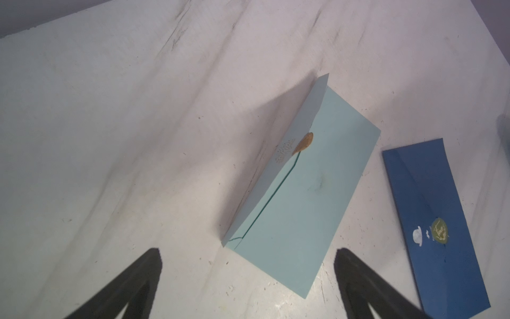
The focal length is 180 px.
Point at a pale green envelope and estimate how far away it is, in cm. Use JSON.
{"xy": [280, 233], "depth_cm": 20.1}
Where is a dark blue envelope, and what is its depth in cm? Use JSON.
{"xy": [452, 293], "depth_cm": 23.1}
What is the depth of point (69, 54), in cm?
18.4
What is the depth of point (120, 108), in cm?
18.7
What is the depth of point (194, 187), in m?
0.190
